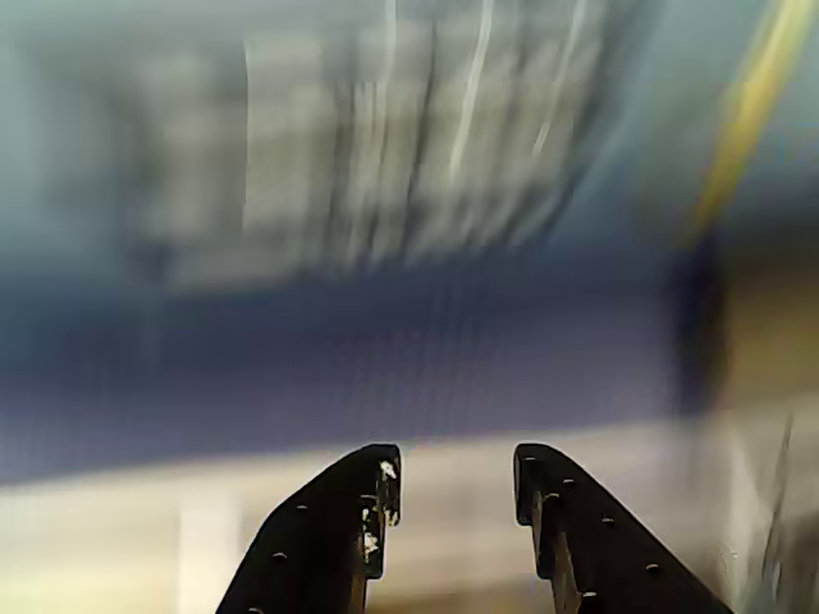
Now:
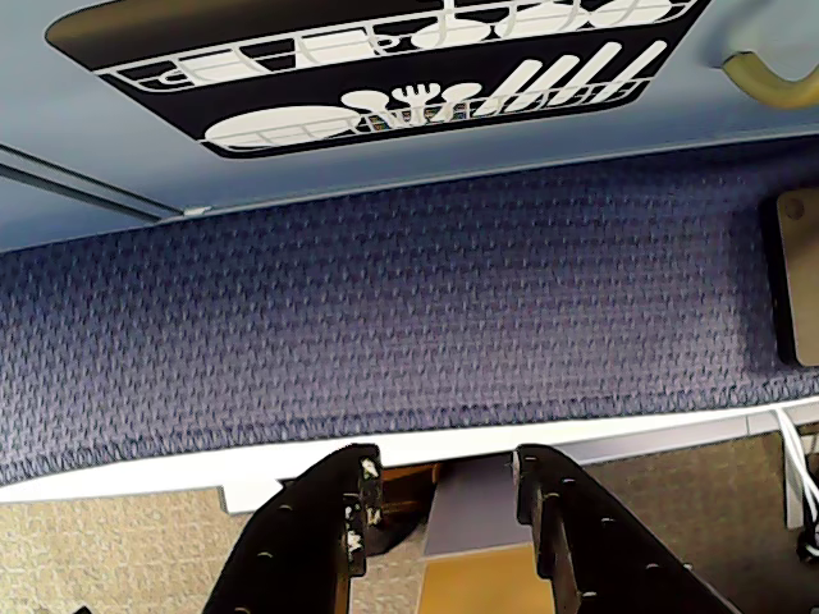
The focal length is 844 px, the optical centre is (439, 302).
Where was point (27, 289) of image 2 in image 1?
out of view
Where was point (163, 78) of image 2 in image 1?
moved
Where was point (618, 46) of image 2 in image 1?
moved
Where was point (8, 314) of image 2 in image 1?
out of view
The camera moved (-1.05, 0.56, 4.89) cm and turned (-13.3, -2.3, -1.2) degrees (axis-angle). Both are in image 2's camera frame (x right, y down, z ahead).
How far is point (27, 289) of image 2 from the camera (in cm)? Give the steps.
Same point in image 1: out of view, so can't triangulate
Estimated depth ≈ 31.4 cm
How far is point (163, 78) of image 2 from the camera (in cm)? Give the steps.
Same point in image 1: it moved, so can't triangulate
Estimated depth ≈ 18.2 cm
